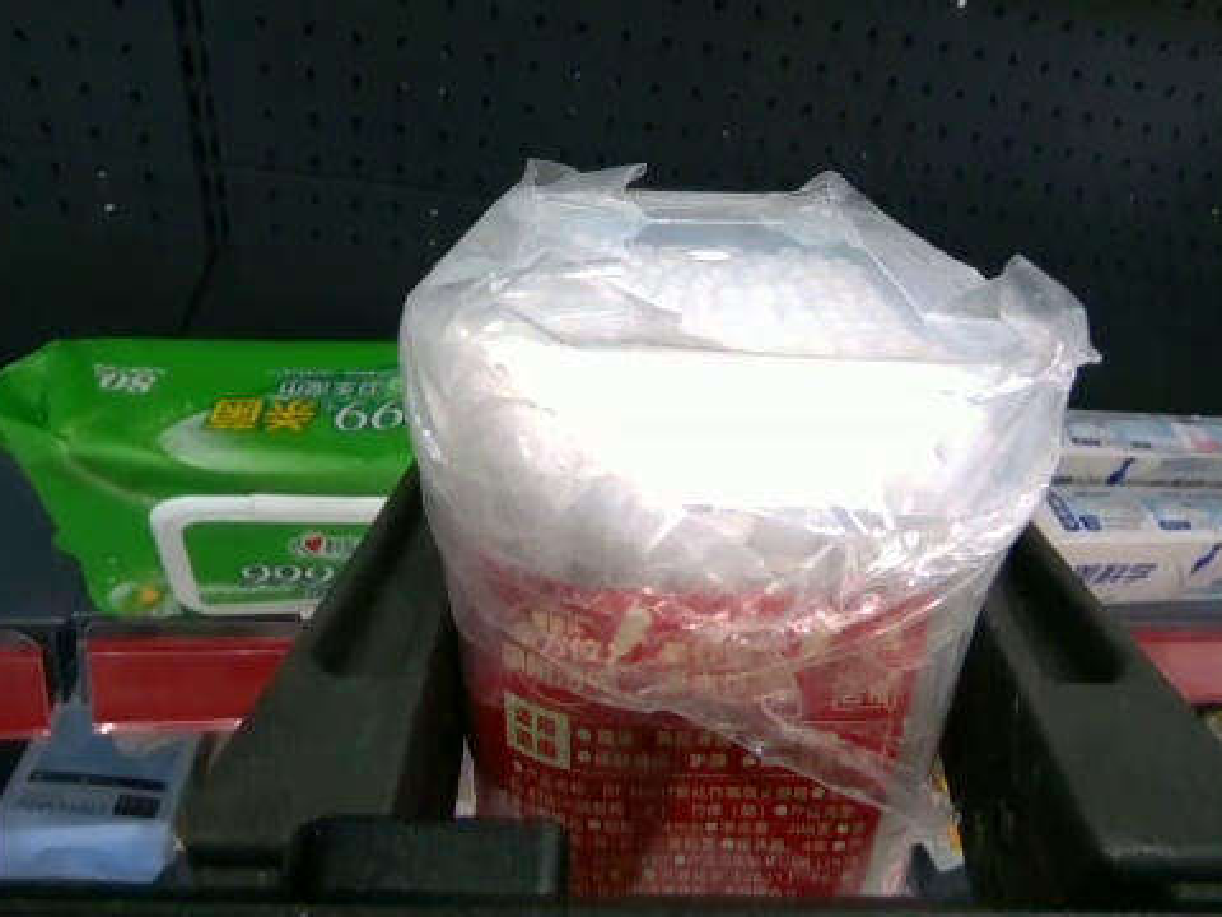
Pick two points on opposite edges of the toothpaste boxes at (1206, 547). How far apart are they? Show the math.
Actual size ~ 6.2 cm
Edges: (1206, 487), (1206, 599)
Size in the image = 599 - 487 = 112 px
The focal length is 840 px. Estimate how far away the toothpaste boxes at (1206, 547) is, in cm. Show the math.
Depth = focal length * actual size / size in the image = 840 * 6.2 / 112 = 46.5 cm
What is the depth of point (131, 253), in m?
0.490
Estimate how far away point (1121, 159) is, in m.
0.572
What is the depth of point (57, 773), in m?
0.610
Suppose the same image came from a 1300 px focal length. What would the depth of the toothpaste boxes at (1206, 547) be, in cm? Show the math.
Depth = focal length * actual size / size in the image = 1300 * 6.2 / 112 = 72.0 cm
